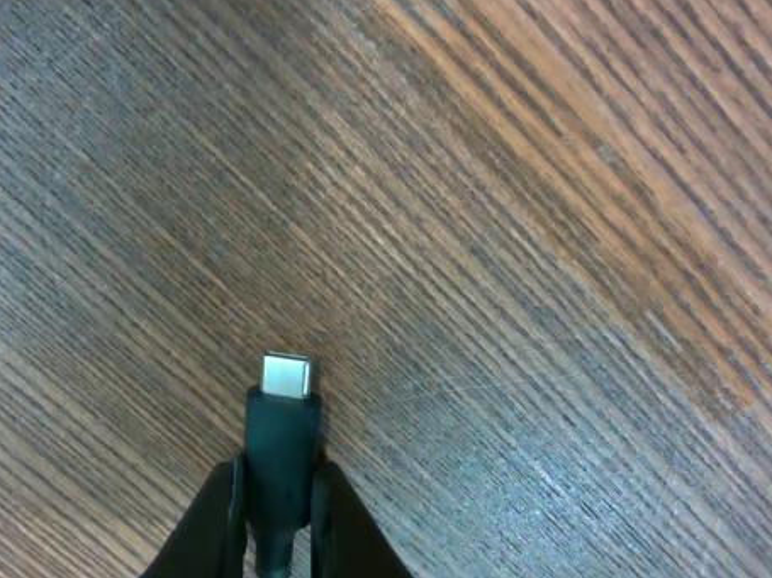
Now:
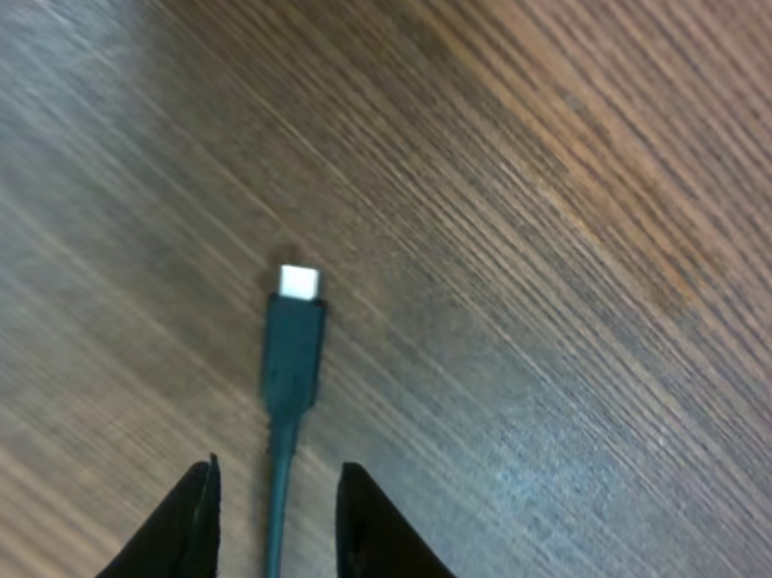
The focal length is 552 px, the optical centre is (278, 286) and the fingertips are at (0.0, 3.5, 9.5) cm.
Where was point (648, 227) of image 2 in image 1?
[699, 313]
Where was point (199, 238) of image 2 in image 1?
[128, 309]
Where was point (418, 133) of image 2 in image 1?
[406, 188]
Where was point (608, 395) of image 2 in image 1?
[637, 514]
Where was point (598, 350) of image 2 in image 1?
[625, 459]
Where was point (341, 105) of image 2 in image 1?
[309, 151]
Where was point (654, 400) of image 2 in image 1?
[695, 522]
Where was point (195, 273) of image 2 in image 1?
[128, 354]
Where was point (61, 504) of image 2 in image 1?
out of view
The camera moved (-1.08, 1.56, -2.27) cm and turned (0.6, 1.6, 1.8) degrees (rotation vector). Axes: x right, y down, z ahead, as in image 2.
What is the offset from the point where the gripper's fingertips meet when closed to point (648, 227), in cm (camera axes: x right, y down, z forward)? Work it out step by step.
In image 1: (699, 313)
Lens distortion: small
Without the rotation = (699, 313) rotated by (-0.6, -1.6, -1.8) degrees = (676, 305)
Disparity in y = 305 - 227 = 78 px
Pixels from centre = 305 - 286 = 19 px
Depth = (focal length × move down - pixels from centre × move ahead) / disparity = (552 × 1.56 - 19 × (-2.27)) / 78 = (861.12 - (-43.13)) / 78 = 904.25 / 78 = 11.6 cm
Right of the camera = (x - centre x) × depth / focal length = (648 - 278) × 11.6 / 552 = 7.8 cm
Down from the camera = (y - centre y) × depth / focal length = (227 - 286) × 11.6 / 552 = -1.2 cm
Offset = (right, down, depth) - fingertips = (7.8, -1.2, 11.6) - (0.0, 3.5, 9.5) = (7.8, -4.7, 2.1) cm
Between the fingers? no
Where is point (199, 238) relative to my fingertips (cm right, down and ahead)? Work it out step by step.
In image 1: (128, 309)
Lens distortion: small
Without the rotation = (128, 309) rotated by (-0.6, -1.6, -1.8) degrees = (112, 320)
Disparity in x = 112 - 199 = -87 px
Pixels from centre = 112 - 278 = -166 px
Depth = (focal length × move right - pixels from centre × move ahead) / disparity = (552 × (-1.08) - (-166) × (-2.27)) / (-87) = (-596.16 - 376.82) / (-87) = -972.98 / (-87) = 11.2 cm
Right of the camera = (x - centre x) × depth / focal length = (199 - 278) × 11.2 / 552 = -1.6 cm
Down from the camera = (y - centre y) × depth / focal length = (238 - 286) × 11.2 / 552 = -1.0 cm
Offset = (right, down, depth) - fingertips = (-1.6, -1.0, 11.2) - (0.0, 3.5, 9.5) = (-1.6, -4.5, 1.7) cm
Between the fingers? no
